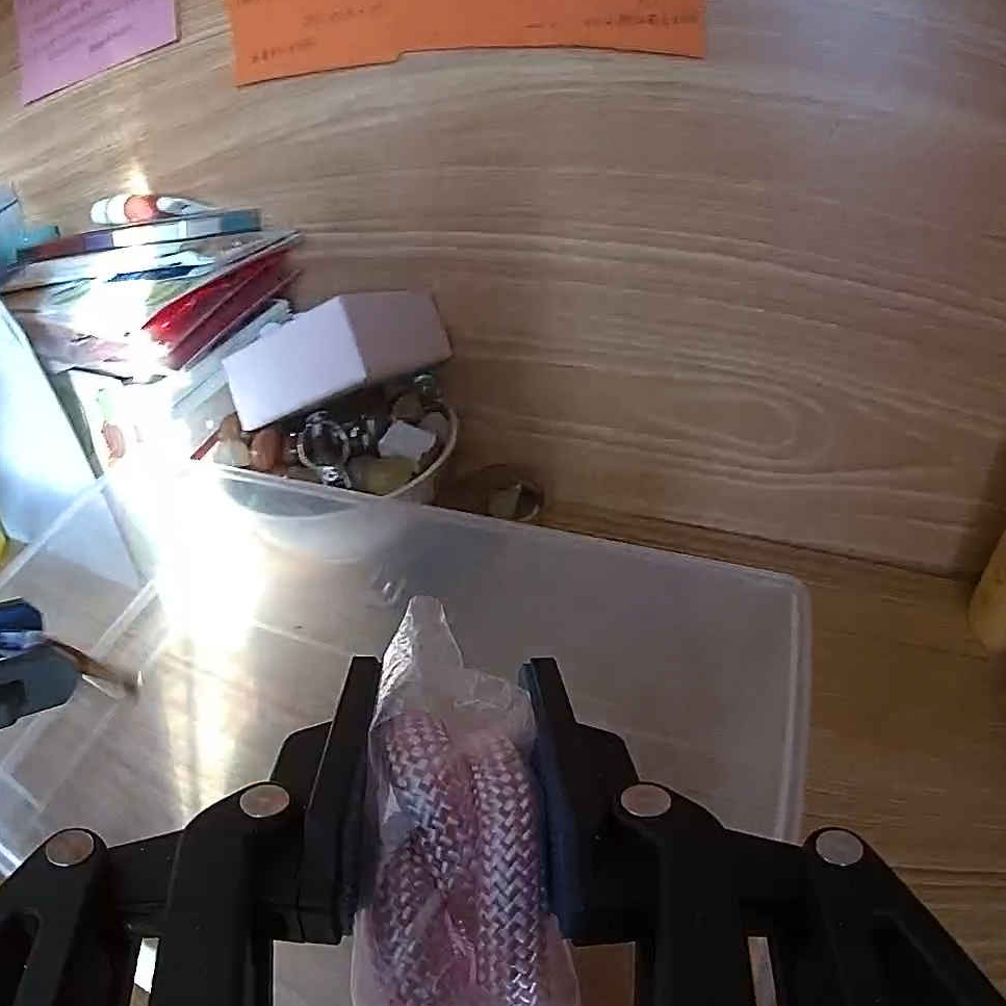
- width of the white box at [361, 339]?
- 0.035 m
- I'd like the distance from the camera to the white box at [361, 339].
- 0.230 m
